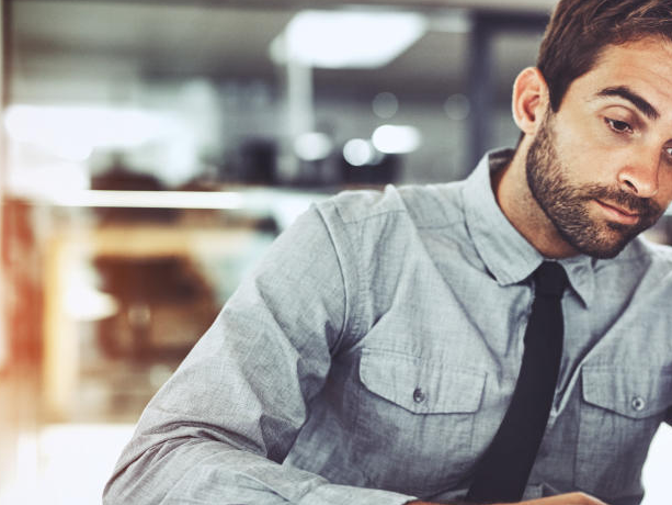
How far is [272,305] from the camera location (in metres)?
1.13

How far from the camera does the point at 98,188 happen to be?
4.61 meters

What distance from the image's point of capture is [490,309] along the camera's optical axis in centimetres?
127

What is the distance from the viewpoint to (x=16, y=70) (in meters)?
6.07

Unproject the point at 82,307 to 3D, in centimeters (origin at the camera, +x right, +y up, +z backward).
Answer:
(-128, -28, -459)

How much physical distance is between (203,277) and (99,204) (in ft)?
2.07

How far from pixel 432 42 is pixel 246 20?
4.31ft

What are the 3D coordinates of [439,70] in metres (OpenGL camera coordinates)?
(0.79, 1.38, -6.85)

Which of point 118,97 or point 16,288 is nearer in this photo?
point 16,288

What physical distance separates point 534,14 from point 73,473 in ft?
10.8

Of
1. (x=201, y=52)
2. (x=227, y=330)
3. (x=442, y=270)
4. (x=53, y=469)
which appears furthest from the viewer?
(x=201, y=52)

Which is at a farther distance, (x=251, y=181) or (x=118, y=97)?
(x=118, y=97)

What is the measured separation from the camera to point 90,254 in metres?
4.59

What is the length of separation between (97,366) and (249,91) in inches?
113

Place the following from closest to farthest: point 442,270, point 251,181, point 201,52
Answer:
point 442,270
point 251,181
point 201,52

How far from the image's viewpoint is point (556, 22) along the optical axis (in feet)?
4.66

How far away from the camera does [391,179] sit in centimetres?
585

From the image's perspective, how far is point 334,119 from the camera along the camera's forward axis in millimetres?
8239

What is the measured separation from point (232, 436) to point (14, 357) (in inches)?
145

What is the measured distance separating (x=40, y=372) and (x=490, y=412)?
11.9 ft

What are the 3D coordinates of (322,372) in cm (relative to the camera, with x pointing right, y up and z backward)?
(-2, -16, -119)

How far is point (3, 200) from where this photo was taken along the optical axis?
169 inches
